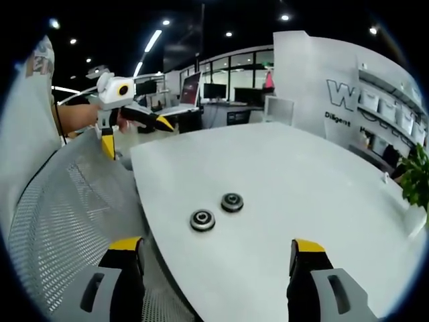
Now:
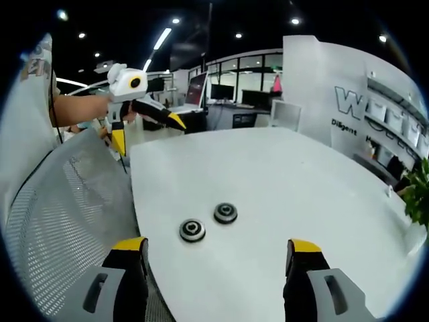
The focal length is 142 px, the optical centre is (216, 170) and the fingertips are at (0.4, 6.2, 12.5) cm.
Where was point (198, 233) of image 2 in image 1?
[208, 222]
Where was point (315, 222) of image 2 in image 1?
[314, 211]
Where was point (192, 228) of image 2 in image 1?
[202, 217]
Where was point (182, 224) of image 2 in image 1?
[192, 214]
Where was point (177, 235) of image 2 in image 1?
[188, 226]
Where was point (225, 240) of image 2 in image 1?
[233, 229]
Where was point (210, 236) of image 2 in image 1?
[219, 225]
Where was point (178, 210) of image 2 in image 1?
[186, 202]
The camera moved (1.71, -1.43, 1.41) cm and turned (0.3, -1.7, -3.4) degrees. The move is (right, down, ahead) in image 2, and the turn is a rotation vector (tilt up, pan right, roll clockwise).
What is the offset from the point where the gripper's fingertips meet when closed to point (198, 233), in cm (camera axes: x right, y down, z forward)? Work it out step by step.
Match in image 1: (208, 222)
Lens distortion: too large to triangulate
Estimated depth ≈ 20.8 cm
Right of the camera ≈ -2.9 cm
Down from the camera ≈ 10.1 cm
From the fingertips = (right, down, depth) − fingertips = (-2.9, 10.1, 20.8) − (0.4, 6.2, 12.5) = (-3.3, 3.9, 8.3) cm
Between the fingers? no
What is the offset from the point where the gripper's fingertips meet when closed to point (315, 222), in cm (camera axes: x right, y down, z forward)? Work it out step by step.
Match in image 1: (314, 211)
Lens distortion: too large to triangulate
Estimated depth ≈ 24.9 cm
Right of the camera ≈ 22.5 cm
Down from the camera ≈ 11.9 cm
From the fingertips = (right, down, depth) − fingertips = (22.5, 11.9, 24.9) − (0.4, 6.2, 12.5) = (22.1, 5.7, 12.4) cm
Between the fingers? no
